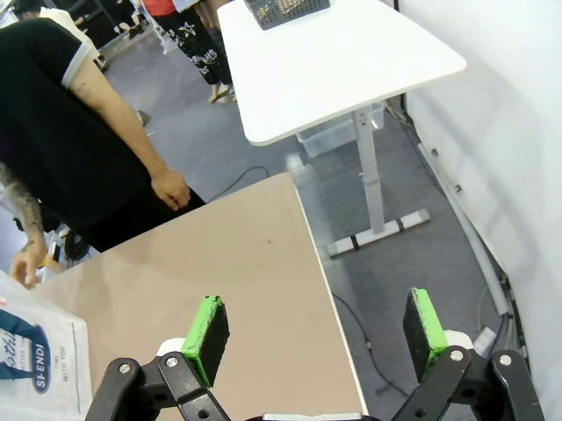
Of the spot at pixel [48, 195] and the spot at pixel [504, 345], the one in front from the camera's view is the spot at pixel [48, 195].
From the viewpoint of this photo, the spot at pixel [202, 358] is 9 centimeters away.
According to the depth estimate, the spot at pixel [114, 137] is 64 centimeters from the camera.
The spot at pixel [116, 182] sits 68 centimeters from the camera.
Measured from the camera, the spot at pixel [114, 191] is 69 centimeters away.
